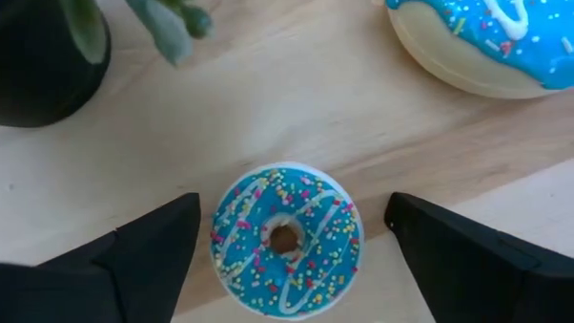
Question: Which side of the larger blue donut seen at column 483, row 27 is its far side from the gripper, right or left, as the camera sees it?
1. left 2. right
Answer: 2

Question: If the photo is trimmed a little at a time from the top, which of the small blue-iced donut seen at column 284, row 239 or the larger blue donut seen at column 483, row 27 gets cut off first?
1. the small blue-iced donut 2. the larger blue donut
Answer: 2

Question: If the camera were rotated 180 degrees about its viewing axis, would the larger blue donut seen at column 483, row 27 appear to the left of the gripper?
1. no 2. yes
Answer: 2

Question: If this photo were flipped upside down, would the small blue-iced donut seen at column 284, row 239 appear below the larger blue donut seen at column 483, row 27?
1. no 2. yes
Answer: 1

